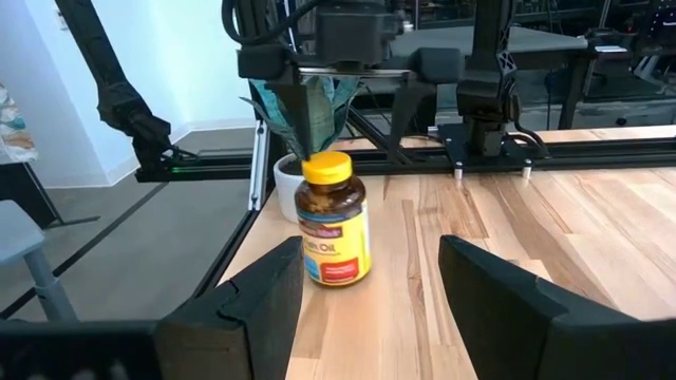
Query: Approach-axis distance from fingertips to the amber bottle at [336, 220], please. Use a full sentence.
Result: The forward offset of the amber bottle at [336, 220] from the gripper's fingertips along the gripper's pointing direction is 19.5 cm.
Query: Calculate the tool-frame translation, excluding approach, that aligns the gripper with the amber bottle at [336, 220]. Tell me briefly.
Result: Go 1.8 cm to the left and 8.2 cm down.
